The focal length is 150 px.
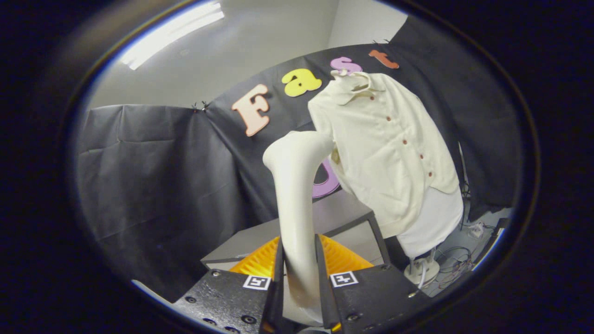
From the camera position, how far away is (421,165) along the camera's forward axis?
376mm

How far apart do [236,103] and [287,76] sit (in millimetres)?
382

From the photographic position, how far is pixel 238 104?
0.82 m

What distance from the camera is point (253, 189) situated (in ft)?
2.60

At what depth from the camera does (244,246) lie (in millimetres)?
357

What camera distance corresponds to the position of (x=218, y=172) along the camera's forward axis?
69.4cm

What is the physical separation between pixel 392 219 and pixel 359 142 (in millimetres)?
286

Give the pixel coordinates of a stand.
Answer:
[422, 269]

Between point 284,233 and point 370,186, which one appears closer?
point 284,233

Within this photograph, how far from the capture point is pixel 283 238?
0.13 meters

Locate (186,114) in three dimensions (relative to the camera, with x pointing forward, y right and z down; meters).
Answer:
(0.676, -0.705, -0.418)

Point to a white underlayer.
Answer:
(434, 222)

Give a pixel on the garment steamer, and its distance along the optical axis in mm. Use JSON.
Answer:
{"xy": [297, 185], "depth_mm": 140}

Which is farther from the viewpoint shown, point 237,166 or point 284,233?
point 237,166

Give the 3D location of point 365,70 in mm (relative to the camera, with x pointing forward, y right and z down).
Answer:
(734, 446, -802)

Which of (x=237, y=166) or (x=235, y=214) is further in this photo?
(x=237, y=166)

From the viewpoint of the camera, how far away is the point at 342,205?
1.283ft

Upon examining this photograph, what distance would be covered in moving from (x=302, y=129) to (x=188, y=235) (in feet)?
2.64

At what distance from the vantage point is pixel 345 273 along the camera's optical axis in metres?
0.07

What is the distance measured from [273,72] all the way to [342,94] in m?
0.70

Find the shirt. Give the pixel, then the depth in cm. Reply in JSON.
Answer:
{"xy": [390, 148], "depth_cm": 39.8}
